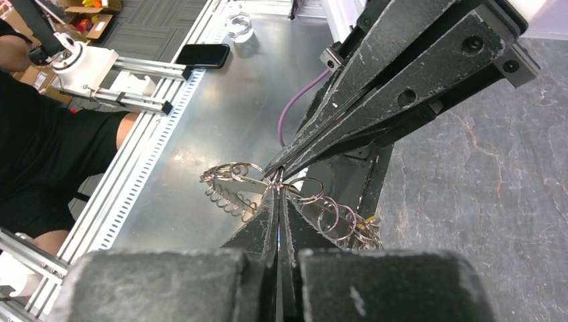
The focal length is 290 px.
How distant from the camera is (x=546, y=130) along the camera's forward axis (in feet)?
1.63

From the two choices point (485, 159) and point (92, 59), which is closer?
point (485, 159)

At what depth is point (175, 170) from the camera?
0.65 metres

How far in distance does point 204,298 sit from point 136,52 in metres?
2.54

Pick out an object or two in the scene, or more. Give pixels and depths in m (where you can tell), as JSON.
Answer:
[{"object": "phone", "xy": [203, 55], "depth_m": 0.761}, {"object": "rings", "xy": [228, 177]}, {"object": "yellow tag", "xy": [368, 225]}]

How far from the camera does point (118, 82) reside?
0.82 meters

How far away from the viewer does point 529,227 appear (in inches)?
17.63

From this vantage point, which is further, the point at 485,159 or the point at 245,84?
the point at 245,84

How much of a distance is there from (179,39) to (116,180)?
1.74 meters

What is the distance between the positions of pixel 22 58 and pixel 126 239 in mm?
563

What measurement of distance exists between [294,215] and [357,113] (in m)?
0.07

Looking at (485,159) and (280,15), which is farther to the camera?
(280,15)

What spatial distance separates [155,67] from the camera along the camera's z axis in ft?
2.57

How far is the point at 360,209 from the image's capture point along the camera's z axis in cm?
52.4

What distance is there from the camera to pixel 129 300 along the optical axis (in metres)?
0.03

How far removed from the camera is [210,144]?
2.153ft

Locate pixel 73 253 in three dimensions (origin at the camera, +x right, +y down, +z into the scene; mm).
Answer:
(-465, 203, 634)

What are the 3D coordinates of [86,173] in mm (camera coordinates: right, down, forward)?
(-617, 37, 901)
